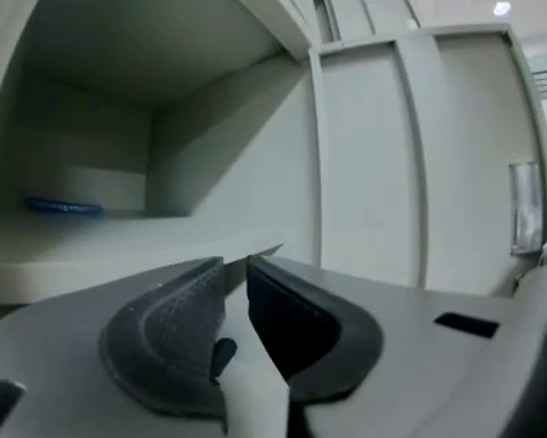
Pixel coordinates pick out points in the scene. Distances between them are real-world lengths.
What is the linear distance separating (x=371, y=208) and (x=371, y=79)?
0.460 ft

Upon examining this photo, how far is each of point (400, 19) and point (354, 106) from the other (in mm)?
557

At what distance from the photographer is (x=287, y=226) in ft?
0.864

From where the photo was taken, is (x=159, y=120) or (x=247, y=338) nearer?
(x=247, y=338)

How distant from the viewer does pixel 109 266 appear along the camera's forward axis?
10.1 centimetres

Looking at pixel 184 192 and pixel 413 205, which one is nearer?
pixel 413 205

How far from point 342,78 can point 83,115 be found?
0.470m

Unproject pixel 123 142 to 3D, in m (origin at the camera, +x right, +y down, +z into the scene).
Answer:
(-0.325, -0.154, 0.379)

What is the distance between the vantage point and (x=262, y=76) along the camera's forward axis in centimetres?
25.9

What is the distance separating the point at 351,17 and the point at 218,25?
1.758 ft

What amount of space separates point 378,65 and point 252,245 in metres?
0.237

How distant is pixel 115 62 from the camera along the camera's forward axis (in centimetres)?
20.8

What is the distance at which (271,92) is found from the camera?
10.07 inches

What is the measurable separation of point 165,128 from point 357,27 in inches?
23.27

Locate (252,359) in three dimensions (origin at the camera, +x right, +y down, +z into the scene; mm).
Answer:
(-23, 202, 298)

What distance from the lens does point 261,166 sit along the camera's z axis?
277mm

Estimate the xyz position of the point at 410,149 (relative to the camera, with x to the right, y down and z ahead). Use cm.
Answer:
(13.9, -6.2, 19.6)

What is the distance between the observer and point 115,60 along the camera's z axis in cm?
20.4

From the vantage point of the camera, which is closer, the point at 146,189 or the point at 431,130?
the point at 431,130

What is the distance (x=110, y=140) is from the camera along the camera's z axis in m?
0.355

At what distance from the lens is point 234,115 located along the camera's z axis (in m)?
0.294
